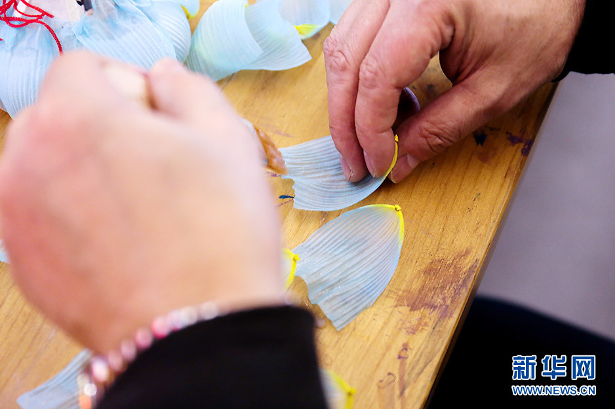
What width must the gripper clear to close on the light blue lantern petal at 351,260?
Answer: A gripper closing on the light blue lantern petal at 351,260 needs an opening of about 44 mm.
